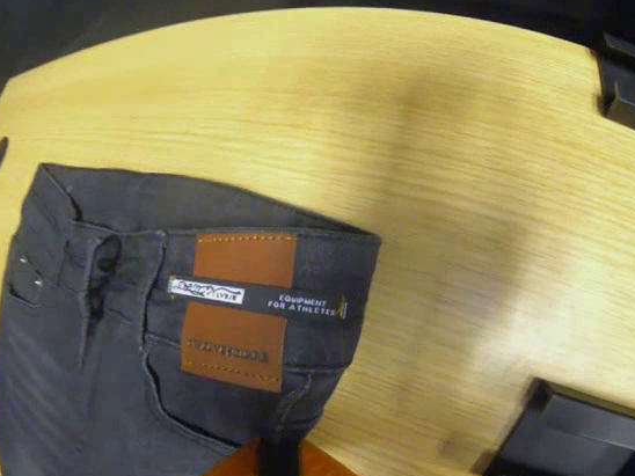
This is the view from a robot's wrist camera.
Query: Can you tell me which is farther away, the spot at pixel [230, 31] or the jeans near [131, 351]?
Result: The spot at pixel [230, 31].
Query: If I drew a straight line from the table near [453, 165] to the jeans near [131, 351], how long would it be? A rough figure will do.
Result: 198 millimeters.
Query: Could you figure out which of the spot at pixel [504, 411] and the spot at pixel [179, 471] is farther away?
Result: The spot at pixel [179, 471].
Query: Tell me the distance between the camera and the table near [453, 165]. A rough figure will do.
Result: 154 millimeters.
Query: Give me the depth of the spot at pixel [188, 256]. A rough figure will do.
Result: 163 millimeters.
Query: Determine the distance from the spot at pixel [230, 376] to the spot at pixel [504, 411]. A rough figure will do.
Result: 120 millimeters.
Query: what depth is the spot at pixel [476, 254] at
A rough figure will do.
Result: 144 millimeters.
